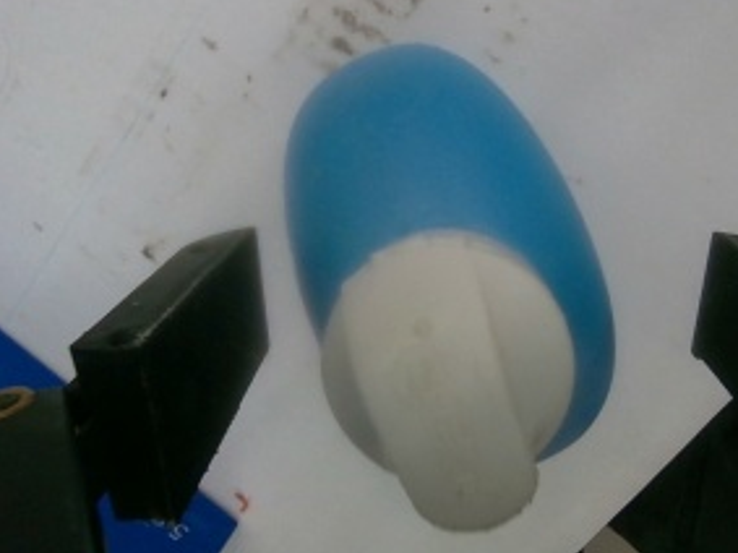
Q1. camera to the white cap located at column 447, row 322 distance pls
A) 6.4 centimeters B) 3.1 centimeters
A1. A) 6.4 centimeters

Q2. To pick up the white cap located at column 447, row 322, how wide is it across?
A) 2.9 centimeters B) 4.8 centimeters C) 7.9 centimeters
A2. A) 2.9 centimeters

